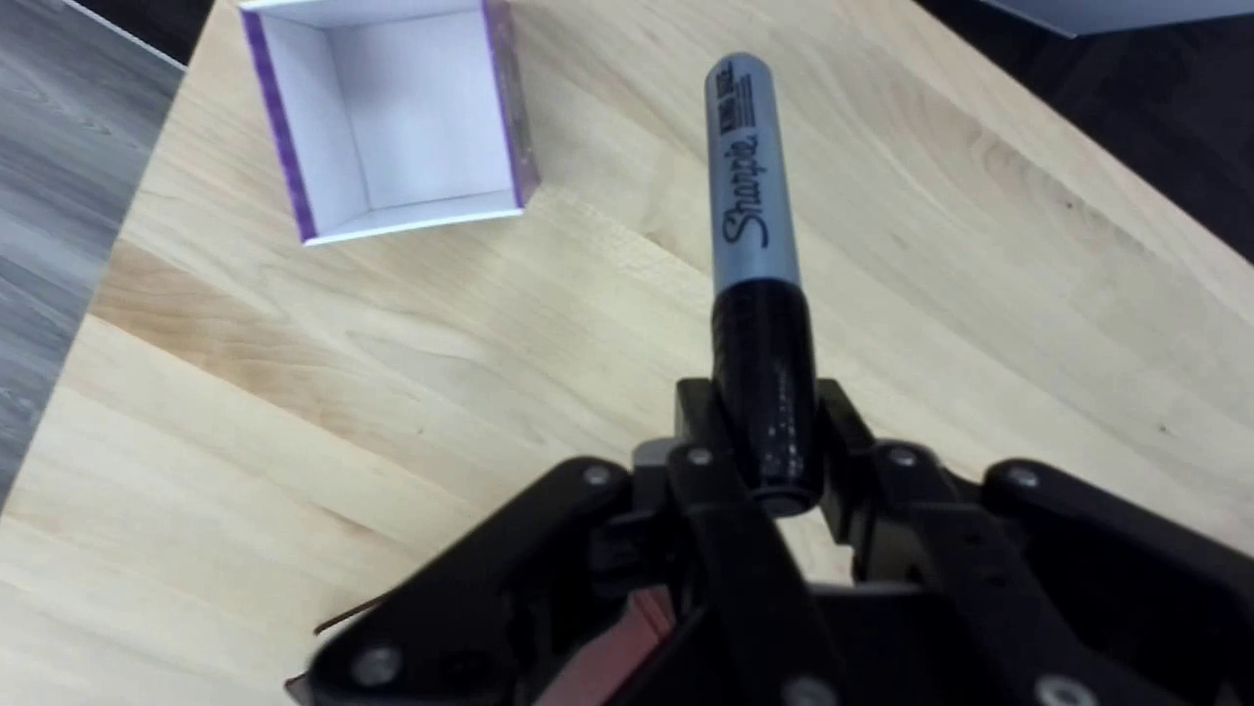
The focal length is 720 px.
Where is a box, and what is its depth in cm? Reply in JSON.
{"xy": [420, 113], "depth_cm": 31.8}
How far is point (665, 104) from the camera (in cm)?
32.5
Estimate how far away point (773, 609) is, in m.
0.083
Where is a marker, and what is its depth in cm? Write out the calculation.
Location: (756, 266)
Edge pixels: (715, 288), (800, 281)
Apparent size = √((800 - 715)² + (288 - 281)²) = 85 px
Physical size ≈ 1.9 cm
Depth = focal length × physical size / apparent size = 720 × 1.9 / 85 = 16.1 cm
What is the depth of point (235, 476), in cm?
37.4
